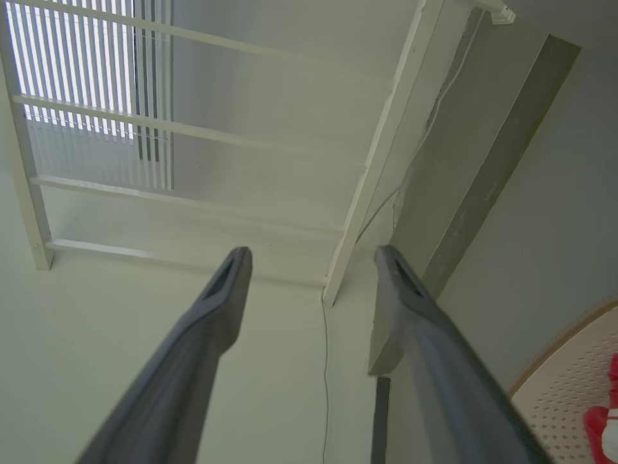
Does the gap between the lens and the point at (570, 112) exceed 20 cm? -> Yes
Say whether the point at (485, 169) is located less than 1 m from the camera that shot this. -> Yes
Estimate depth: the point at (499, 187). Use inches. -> ~25.5 in
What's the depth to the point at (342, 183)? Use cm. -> ~103.8 cm
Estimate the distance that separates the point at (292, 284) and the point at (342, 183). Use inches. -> ~14.4 in
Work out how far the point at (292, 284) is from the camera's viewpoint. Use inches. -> ~38.7 in
